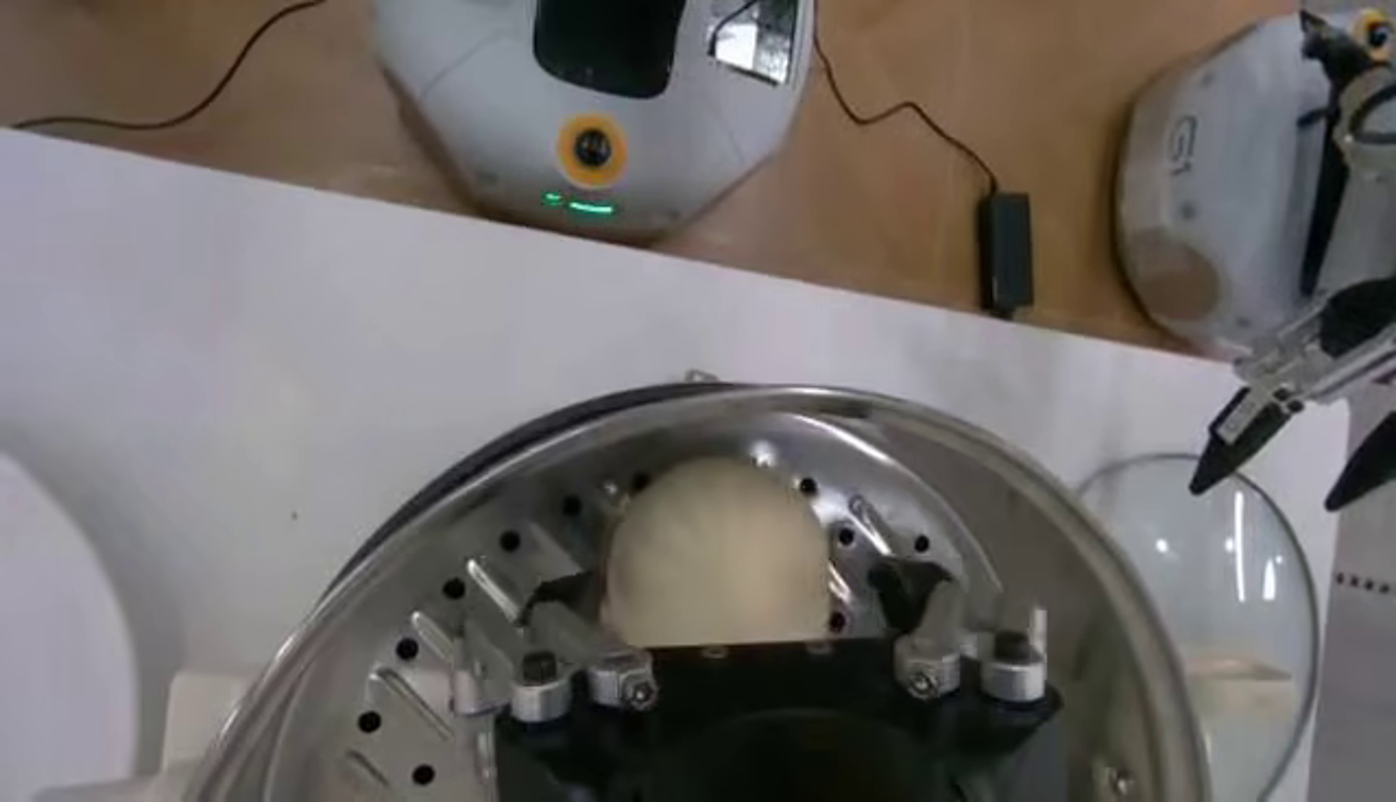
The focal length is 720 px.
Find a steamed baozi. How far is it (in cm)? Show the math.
Pixel: (716, 552)
Edges: (609, 555), (829, 547)
Apparent span = √((829 - 609)² + (555 - 547)²) = 220 px
Physical span ≈ 6.9 cm
Distance from the camera = focal length · physical span / apparent span = 720 · 6.9 / 220 = 22.6 cm
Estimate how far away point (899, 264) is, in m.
1.234
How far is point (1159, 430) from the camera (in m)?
0.493
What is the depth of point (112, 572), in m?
0.323
